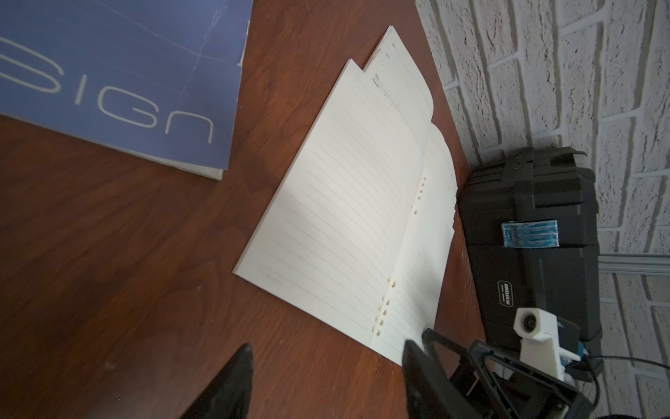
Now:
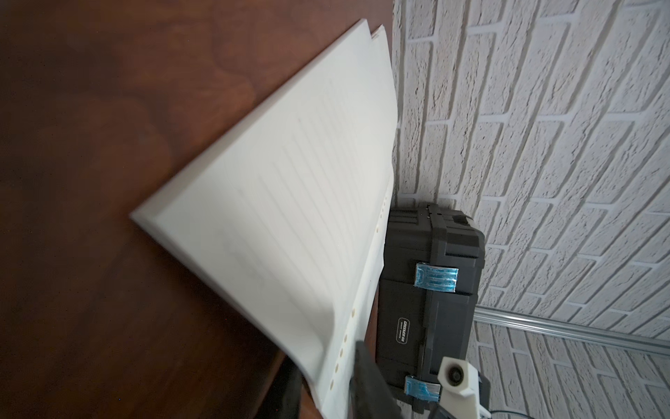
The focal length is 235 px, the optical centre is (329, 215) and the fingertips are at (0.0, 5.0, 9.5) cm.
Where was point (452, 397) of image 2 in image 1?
[530, 343]
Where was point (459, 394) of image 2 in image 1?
[534, 339]
